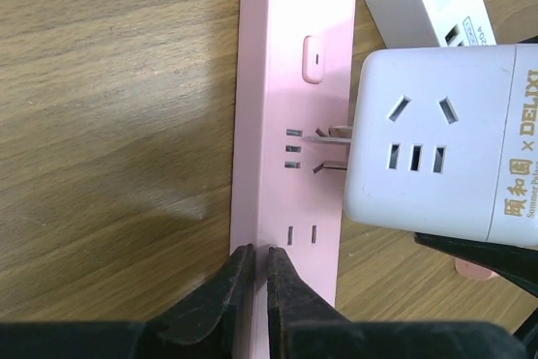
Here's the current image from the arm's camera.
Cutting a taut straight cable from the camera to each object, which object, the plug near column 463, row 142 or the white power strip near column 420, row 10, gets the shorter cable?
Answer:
the plug
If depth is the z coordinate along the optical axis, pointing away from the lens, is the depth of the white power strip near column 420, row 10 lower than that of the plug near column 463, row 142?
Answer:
no
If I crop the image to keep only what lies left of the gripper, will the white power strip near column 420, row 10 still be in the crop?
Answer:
no
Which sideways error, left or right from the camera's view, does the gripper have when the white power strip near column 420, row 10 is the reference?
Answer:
left
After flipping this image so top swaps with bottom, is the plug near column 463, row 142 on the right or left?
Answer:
right
